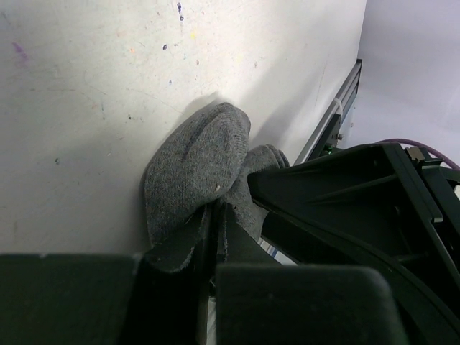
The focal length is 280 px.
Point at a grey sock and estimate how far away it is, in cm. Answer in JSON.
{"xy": [195, 167], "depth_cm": 12.3}
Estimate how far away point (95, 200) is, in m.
0.10
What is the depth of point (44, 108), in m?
0.08
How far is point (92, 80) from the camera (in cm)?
8.6
